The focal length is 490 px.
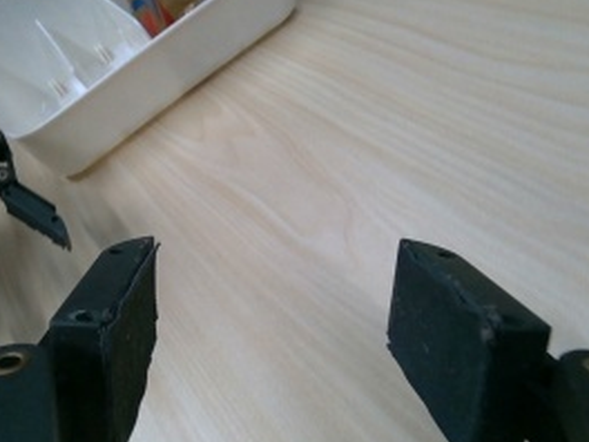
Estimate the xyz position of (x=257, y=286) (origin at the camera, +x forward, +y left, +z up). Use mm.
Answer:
(226, 18, -31)

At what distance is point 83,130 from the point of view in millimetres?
301

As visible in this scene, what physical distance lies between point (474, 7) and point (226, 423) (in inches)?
10.35

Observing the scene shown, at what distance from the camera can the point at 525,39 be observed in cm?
26.8

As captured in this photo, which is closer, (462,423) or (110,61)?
(462,423)

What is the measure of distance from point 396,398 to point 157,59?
243mm

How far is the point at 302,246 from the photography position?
0.232 meters

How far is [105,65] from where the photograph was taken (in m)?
0.404

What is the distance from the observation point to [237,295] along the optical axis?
0.226 meters

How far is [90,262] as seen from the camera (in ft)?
0.897

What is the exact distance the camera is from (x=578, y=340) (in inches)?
6.86

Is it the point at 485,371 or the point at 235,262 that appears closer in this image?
the point at 485,371

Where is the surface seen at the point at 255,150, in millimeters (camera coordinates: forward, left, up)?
(285, 24, 41)

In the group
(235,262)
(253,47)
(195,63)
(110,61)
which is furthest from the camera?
(110,61)

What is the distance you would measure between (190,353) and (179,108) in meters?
0.189

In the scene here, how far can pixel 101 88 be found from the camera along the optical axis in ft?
0.954

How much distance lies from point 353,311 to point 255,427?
6.1cm

